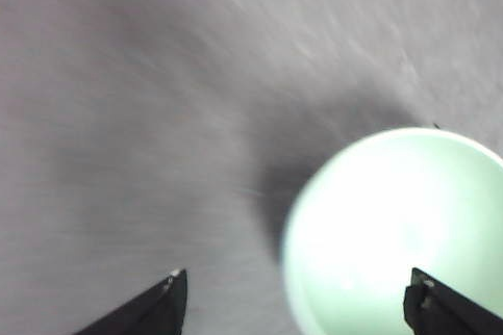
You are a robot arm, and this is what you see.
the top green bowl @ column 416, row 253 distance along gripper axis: 0.181 m.
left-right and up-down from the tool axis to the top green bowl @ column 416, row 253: Right: 0.083 m; down: 0.086 m.
